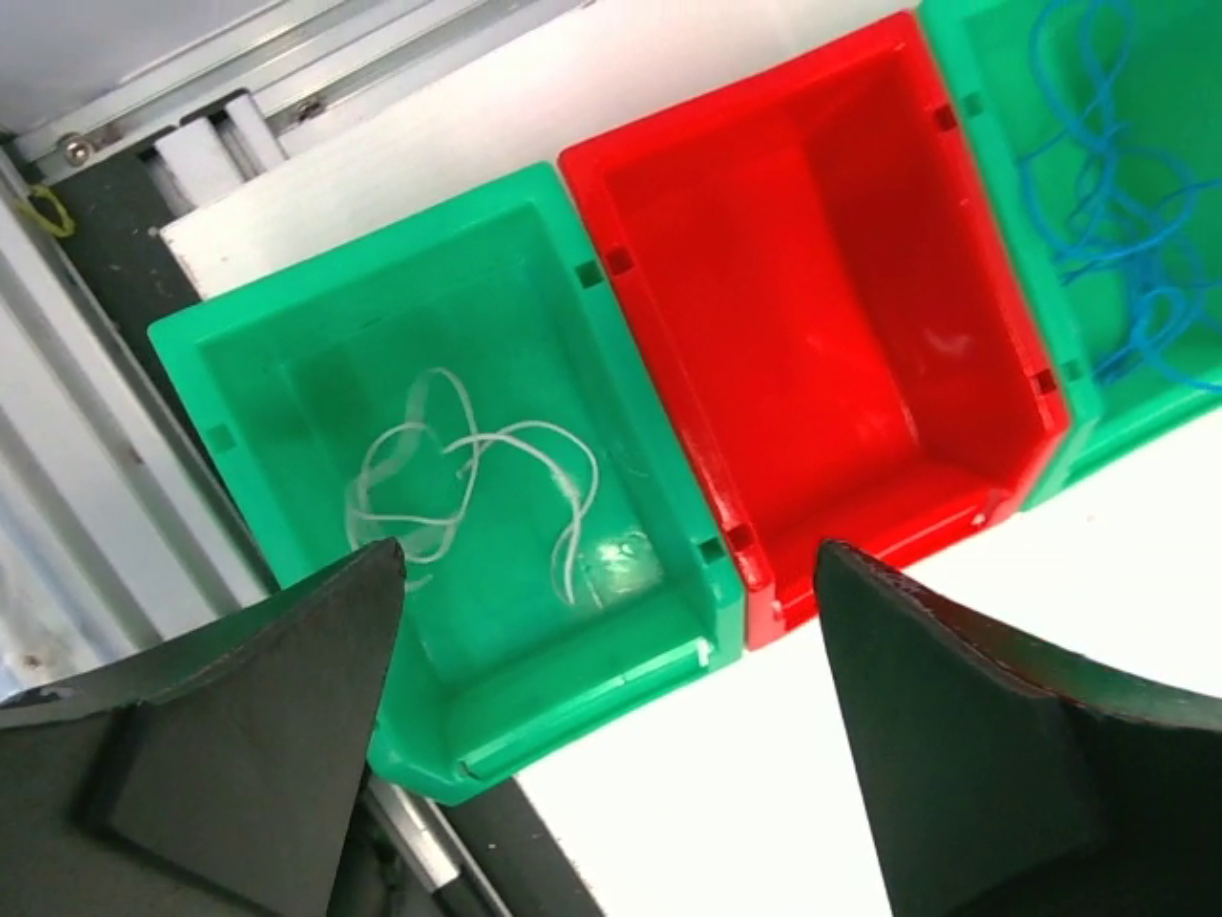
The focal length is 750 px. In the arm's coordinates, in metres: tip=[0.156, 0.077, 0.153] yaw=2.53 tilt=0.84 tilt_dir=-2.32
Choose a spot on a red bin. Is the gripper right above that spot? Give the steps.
Red bin: at (795, 234)
Spot straight below the gripper: (557, 495)
Gap right in the picture ≈ 0.095 m
Gap up in the picture ≈ 0.103 m
Picture right, in the arm's axes = (cos(yaw), sin(yaw)) = (cos(2.53), sin(2.53)) = (-0.819, 0.574)
Picture up, in the arm's axes = (-sin(yaw), cos(yaw)) = (-0.574, -0.819)
Move = gap right × picture right + gap up × picture up = 0.095 × (-0.819, 0.574) + 0.103 × (-0.574, -0.819) = (-0.137, -0.030) m
Target = tip + move = (0.156, 0.077) + (-0.137, -0.030) = (0.019, 0.047) m
Distance to move = √((-0.137)² + (-0.030)²) = 0.140 m
Lined up (within 0.02 m)? 0.140 ≥ 0.02, so no
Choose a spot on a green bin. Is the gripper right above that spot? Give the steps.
Green bin: at (294, 367)
Spot straight below the gripper: (557, 495)
Gap right in the picture ≈ -0.095 m
Gap up in the picture ≈ 0.048 m
Picture right, in the arm's axes = (cos(yaw), sin(yaw)) = (cos(2.53), sin(2.53)) = (-0.819, 0.574)
Picture up, in the arm's axes = (-sin(yaw), cos(yaw)) = (-0.574, -0.819)
Move = gap right × picture right + gap up × picture up = -0.095 × (-0.819, 0.574) + 0.048 × (-0.574, -0.819) = (0.050, -0.094) m
Target = tip + move = (0.156, 0.077) + (0.050, -0.094) = (0.206, -0.017) m
Distance to move = √(0.050² + (-0.094)²) = 0.106 m
Lined up (within 0.02 m)? 0.106 ≥ 0.02, so no
